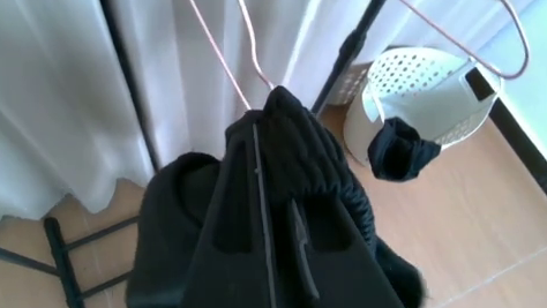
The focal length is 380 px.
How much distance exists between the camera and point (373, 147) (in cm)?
117.7

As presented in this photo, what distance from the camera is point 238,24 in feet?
2.439

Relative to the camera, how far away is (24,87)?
0.632 meters

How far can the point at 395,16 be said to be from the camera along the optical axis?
101.8 centimetres

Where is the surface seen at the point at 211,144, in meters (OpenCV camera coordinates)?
(-0.208, -0.031, 1.227)

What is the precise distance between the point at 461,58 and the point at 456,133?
0.262 metres

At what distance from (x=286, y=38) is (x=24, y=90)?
0.531 meters

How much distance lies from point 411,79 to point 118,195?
1.139 m

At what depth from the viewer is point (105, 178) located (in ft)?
3.659

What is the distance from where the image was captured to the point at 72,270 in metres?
1.103

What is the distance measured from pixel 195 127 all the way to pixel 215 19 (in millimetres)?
463

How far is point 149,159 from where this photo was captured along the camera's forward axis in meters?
1.082

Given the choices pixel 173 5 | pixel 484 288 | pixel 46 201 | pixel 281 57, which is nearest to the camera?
pixel 173 5

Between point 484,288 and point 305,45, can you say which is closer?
point 305,45

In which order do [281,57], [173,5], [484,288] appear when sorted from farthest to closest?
[484,288] → [281,57] → [173,5]

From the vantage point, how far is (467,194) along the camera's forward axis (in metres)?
1.483

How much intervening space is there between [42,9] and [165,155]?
61.4 cm

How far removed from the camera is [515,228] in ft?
4.770

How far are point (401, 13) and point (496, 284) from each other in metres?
0.982

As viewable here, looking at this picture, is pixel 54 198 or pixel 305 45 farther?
pixel 54 198

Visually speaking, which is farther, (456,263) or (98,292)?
(456,263)

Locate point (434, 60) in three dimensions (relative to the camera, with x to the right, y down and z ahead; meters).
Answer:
(0.552, -0.325, 1.358)

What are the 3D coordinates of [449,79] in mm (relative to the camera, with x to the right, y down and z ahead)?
(621, -268, 1401)
